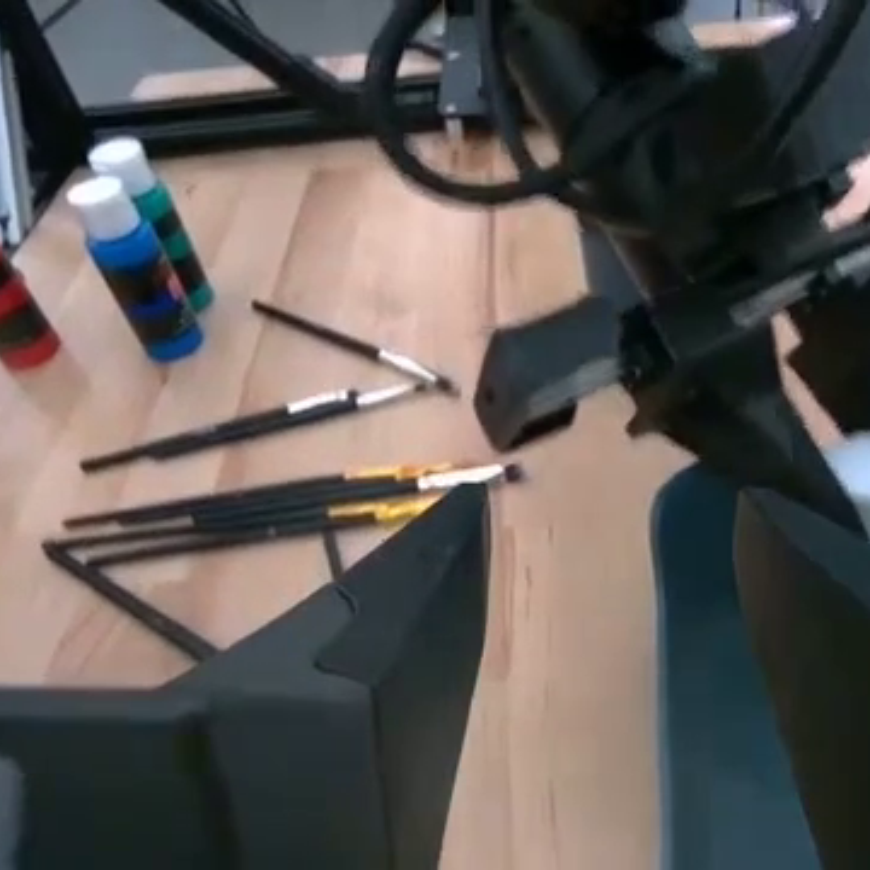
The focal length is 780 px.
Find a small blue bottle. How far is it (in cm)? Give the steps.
Pixel: (119, 238)
Edges: (90, 181), (182, 356)
Apparent size = √((182 − 90)² + (356 − 181)²) = 198 px
Real size ≈ 10.0 cm
Depth = focal length × real size ÷ apparent size = 780 × 10.0 ÷ 198 = 39.4 cm
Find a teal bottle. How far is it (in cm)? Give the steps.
Pixel: (119, 160)
Edges: (107, 142), (209, 283)
Apparent size = √((209 − 107)² + (283 − 142)²) = 174 px
Real size ≈ 9.3 cm
Depth = focal length × real size ÷ apparent size = 780 × 9.3 ÷ 174 = 41.7 cm
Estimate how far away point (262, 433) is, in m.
0.399
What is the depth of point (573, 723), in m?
0.285
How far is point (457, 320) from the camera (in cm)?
45.4
